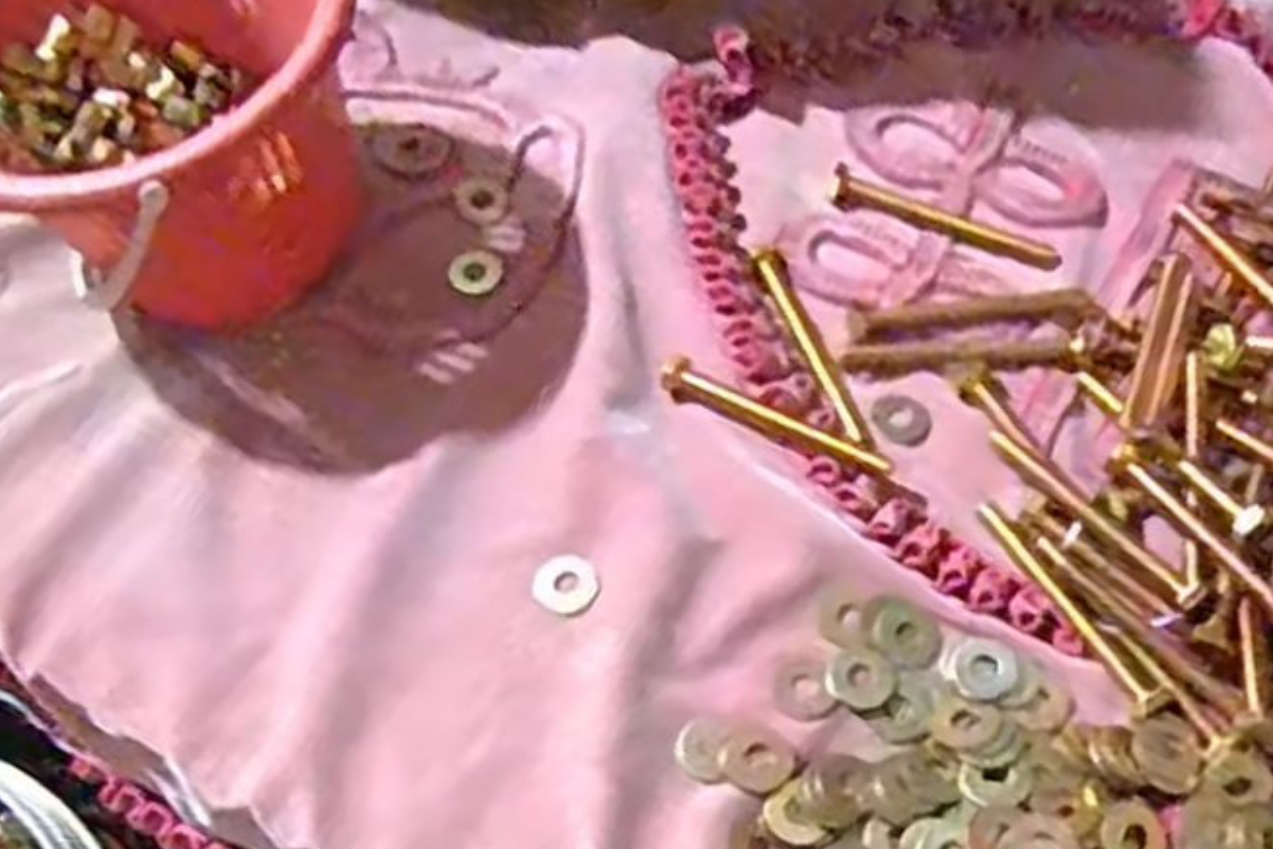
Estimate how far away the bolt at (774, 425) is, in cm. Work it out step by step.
Endpoints: (661, 371), (879, 477)
True span ≈ 10.0 cm
Apparent span = sqrt((879 - 661)^2 + (477 - 371)^2) = 242 px
Focal length ≈ 1310 px
Depth = focal length * true span / apparent span = 1310 * 10.0 / 242 = 54.1 cm
